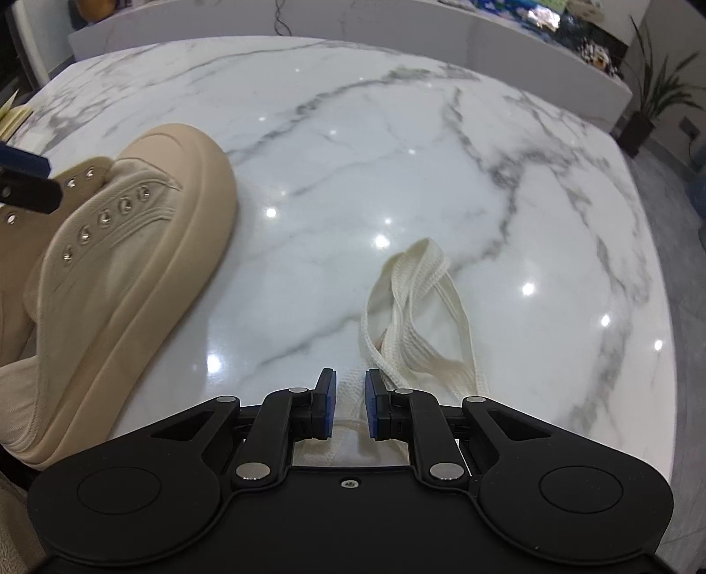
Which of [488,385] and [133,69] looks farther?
[133,69]

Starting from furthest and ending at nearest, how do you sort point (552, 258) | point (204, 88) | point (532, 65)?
point (532, 65), point (204, 88), point (552, 258)

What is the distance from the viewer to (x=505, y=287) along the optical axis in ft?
0.691

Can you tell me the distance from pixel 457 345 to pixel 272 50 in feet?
1.461

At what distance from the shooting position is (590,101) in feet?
3.213

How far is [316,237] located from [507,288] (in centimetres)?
13.5

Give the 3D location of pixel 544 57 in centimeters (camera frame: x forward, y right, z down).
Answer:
(91.6, 80.4, -99.5)

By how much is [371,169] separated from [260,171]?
89mm

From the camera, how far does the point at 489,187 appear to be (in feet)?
0.829

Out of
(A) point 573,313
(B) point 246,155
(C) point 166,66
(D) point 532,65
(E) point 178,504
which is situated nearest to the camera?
(E) point 178,504

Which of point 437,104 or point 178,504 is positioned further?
point 437,104

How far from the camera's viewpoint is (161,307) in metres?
0.160

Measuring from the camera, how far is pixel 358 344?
0.615 feet

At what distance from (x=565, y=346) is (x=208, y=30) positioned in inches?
76.77

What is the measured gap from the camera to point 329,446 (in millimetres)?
153

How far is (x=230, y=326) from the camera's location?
0.187m

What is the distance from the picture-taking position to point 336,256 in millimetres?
212

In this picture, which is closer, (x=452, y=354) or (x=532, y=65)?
(x=452, y=354)

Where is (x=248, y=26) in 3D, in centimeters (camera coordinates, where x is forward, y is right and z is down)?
(115.0, -49.6, -132.2)

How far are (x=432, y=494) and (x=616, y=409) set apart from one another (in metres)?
0.224

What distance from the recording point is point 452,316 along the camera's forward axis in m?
0.198

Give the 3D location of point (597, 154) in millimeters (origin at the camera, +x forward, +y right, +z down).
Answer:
(311, 321, -185)

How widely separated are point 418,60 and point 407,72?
0.056m
